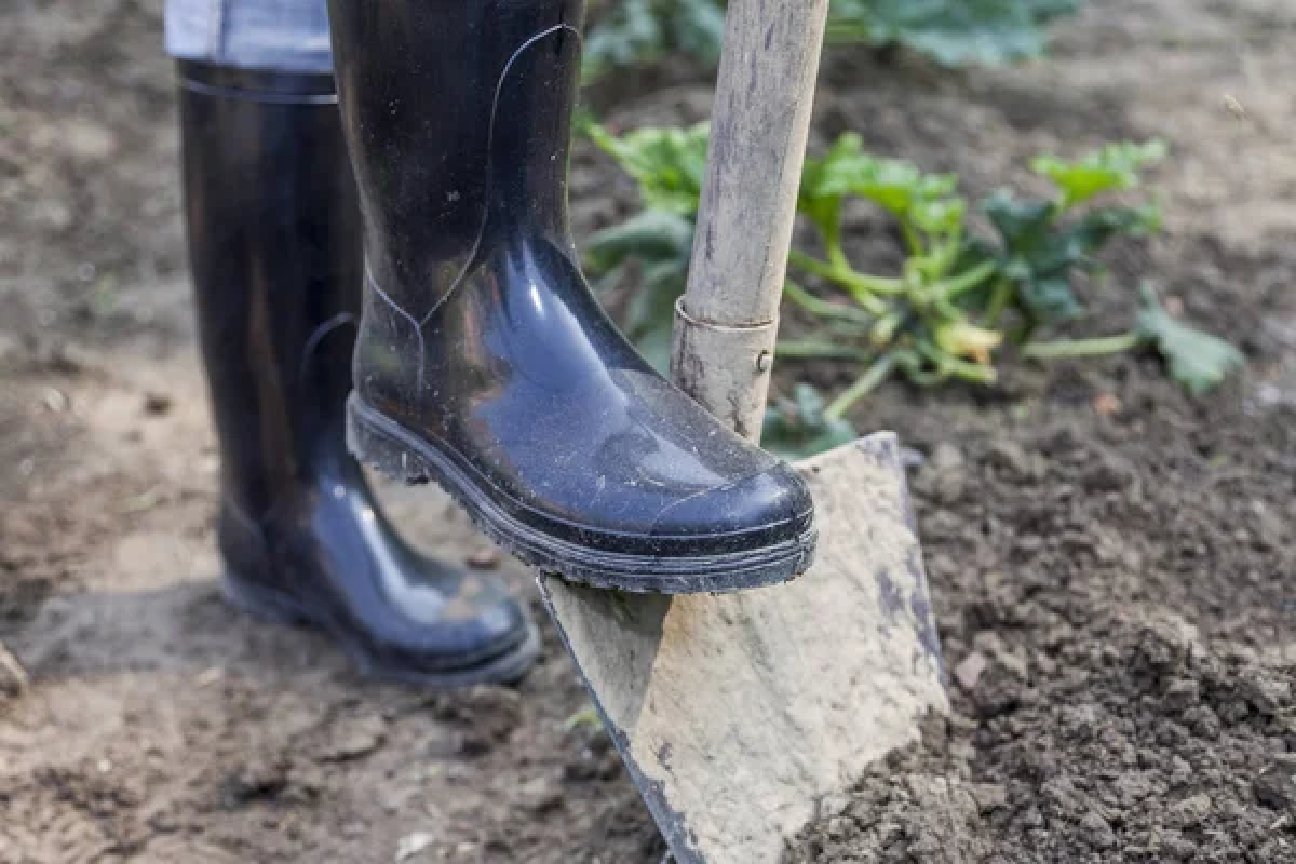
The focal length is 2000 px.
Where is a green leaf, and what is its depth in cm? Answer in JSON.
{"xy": [1055, 249], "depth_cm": 147.4}
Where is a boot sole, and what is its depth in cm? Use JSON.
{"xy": [558, 551], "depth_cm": 103.4}
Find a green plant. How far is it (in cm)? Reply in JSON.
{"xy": [929, 284], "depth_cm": 150.4}
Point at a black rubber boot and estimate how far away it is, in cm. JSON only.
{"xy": [305, 387], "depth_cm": 127.4}
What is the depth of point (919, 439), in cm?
141.5
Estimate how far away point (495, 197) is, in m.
1.058
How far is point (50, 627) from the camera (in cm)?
132.4
